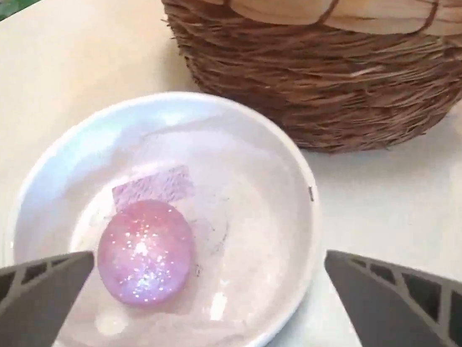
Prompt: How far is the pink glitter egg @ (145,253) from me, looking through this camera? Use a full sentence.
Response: The image puts the pink glitter egg @ (145,253) at a depth of 6.3 inches.

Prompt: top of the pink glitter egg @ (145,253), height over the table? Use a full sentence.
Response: The top of the pink glitter egg @ (145,253) is 2.2 inches above the table.

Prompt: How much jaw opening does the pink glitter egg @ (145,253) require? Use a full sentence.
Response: The pink glitter egg @ (145,253) is approximately 1.5 inches in width.

